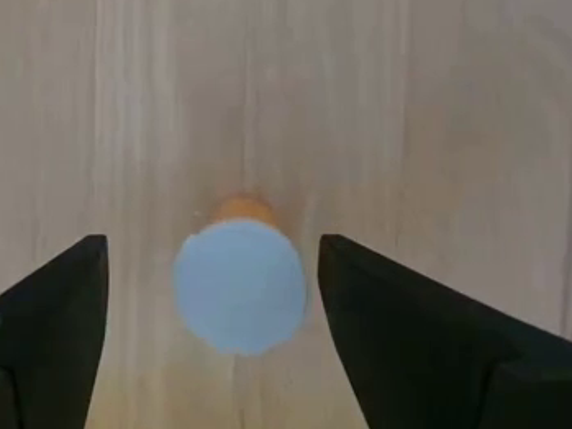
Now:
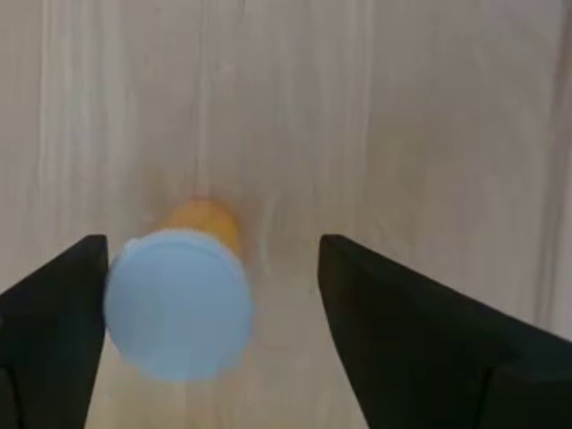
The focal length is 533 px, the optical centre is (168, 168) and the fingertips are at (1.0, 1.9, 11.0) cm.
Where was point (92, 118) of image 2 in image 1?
[143, 120]
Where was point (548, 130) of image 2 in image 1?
out of view
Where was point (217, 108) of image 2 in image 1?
[262, 108]
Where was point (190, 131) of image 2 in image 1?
[237, 131]
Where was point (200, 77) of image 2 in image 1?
[246, 79]
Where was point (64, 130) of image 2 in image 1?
[117, 131]
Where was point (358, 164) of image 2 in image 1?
[395, 158]
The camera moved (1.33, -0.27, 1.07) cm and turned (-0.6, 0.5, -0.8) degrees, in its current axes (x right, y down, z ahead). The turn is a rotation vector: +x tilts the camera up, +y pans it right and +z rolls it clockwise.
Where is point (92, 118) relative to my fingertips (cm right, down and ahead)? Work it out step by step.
Same point in image 1: (143, 120)
Lens distortion: small
Without the rotation = (143, 120) rotated by (0.6, -0.5, 0.8) degrees = (139, 114)
Disparity in x = 139 - 92 = 47 px
Pixels from centre = 139 - 168 = -29 px
Depth = (focal length · move right - pixels from centre · move ahead) / disparity = (533 · 1.33 - (-29) · 1.07) / 47 = (708.89 - (-31.03)) / 47 = 739.92 / 47 = 15.7 cm
Right of the camera = (x - centre x) · depth / focal length = (92 - 168) · 15.7 / 533 = -2.2 cm
Down from the camera = (y - centre y) · depth / focal length = (118 - 168) · 15.7 / 533 = -1.5 cm
Offset = (right, down, depth) - fingertips = (-2.2, -1.5, 15.7) - (1.0, 1.9, 11.0) = (-3.2, -3.4, 4.7) cm
Between the fingers? no
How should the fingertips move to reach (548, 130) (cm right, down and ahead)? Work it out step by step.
Same point in image 1: out of view, so can't triangulate
Estimated depth ≈ 13.8 cm
Right of the camera ≈ 10.0 cm
Down from the camera ≈ -1.0 cm
Offset = (right, down, depth) - fingertips = (10.0, -1.0, 13.8) - (1.0, 1.9, 11.0) = (9.0, -2.9, 2.8) cm
Between the fingers? no
